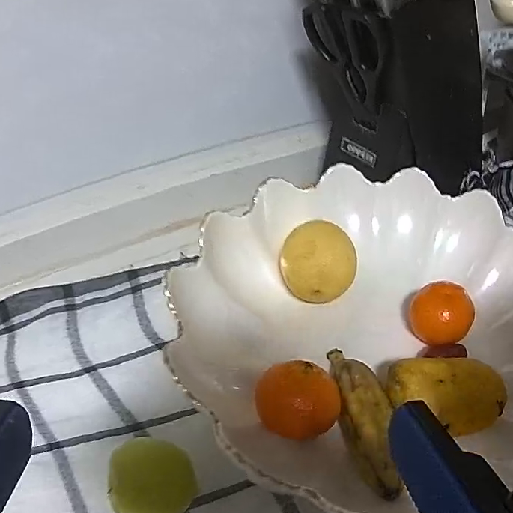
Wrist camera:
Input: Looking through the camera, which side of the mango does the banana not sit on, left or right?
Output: right
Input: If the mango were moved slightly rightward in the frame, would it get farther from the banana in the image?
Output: yes
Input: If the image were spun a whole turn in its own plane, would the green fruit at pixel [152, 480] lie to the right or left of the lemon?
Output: left
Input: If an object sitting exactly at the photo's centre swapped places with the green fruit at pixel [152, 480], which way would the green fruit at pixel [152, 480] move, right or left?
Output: right
